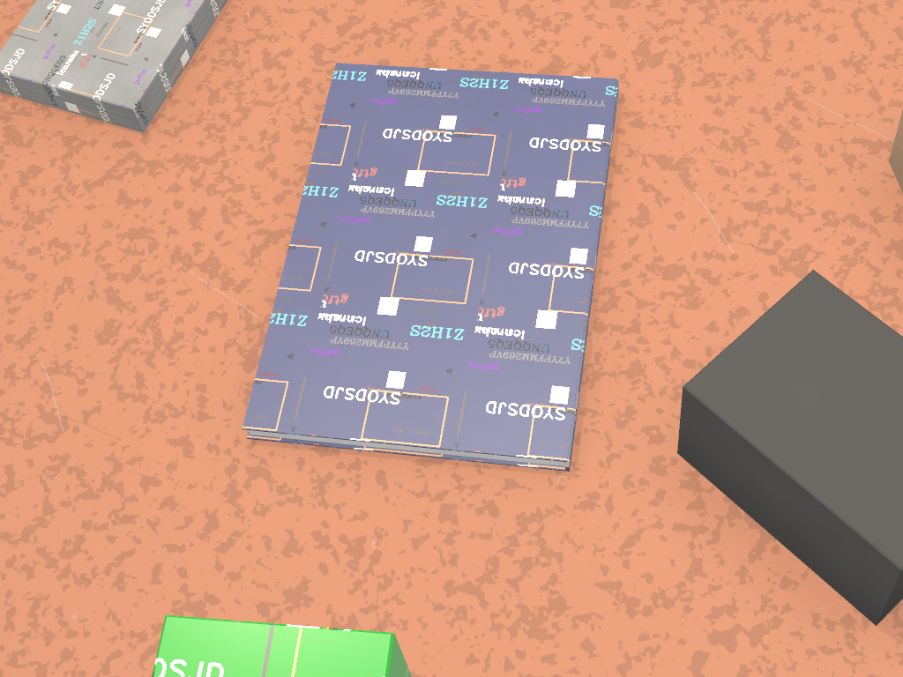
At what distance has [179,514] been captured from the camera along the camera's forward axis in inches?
26.72

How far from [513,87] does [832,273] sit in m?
0.198

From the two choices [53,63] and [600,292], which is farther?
[53,63]

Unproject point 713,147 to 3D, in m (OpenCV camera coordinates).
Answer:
(0.138, -0.101, 0.757)

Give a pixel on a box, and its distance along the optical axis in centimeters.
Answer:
[811, 437], 59.4 centimeters

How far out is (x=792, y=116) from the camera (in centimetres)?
76.2

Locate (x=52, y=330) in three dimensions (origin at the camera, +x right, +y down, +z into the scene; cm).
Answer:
(-20.5, -0.4, 73.9)

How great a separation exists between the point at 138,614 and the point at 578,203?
296mm

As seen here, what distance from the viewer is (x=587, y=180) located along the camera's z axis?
741 mm

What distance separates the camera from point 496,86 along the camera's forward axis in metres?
0.779

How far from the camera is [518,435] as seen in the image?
0.670 metres

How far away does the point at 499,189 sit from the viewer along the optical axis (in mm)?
743

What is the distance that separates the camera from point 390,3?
0.833 m

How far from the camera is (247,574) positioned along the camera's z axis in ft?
2.164

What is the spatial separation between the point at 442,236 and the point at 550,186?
0.063m

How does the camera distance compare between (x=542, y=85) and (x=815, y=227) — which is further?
(x=542, y=85)

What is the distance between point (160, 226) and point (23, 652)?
236mm

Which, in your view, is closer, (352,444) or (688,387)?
(688,387)
